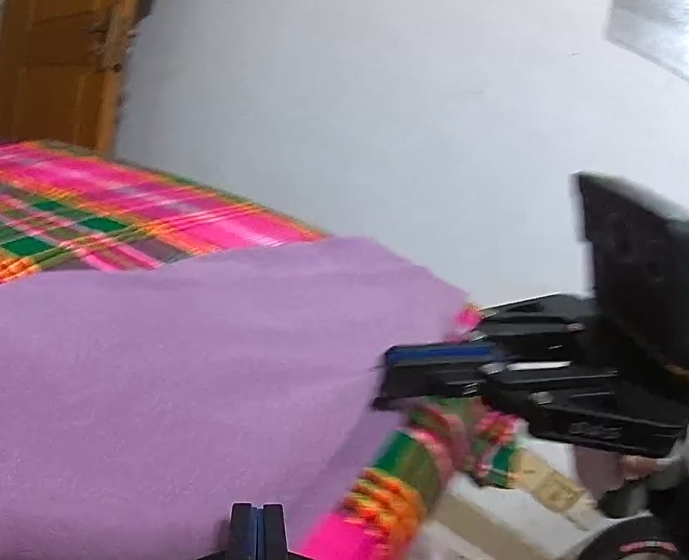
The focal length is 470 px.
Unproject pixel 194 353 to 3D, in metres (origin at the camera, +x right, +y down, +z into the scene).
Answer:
(-0.068, 0.033, 0.207)

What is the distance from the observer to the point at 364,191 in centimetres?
106.2

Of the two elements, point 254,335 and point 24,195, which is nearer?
point 254,335

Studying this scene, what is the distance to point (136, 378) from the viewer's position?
17.7cm

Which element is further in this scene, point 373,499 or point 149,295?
point 149,295

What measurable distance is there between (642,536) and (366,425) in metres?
0.992

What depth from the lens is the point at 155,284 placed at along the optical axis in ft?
0.821

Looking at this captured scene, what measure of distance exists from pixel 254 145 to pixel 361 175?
0.307 meters

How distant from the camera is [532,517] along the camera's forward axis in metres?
0.988

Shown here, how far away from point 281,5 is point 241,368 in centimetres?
113.0

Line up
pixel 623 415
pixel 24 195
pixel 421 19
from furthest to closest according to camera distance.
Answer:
pixel 421 19 > pixel 24 195 > pixel 623 415

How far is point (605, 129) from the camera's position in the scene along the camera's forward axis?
0.785 meters

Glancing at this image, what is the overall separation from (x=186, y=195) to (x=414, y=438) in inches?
15.43

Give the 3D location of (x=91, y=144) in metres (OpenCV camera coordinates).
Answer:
(-0.639, -0.396, 1.102)

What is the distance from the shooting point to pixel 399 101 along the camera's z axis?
3.213 ft

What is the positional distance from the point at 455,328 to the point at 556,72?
2.380 feet

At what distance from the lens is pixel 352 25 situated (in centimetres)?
98.5

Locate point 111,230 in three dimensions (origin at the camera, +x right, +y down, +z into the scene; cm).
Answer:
(-18.8, -4.8, 35.7)

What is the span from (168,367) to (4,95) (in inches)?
74.98

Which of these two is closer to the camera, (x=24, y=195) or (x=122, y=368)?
(x=122, y=368)

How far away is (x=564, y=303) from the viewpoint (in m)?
0.241

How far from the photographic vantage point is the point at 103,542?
10.7cm

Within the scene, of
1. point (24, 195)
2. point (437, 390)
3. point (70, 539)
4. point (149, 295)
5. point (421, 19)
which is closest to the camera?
point (70, 539)
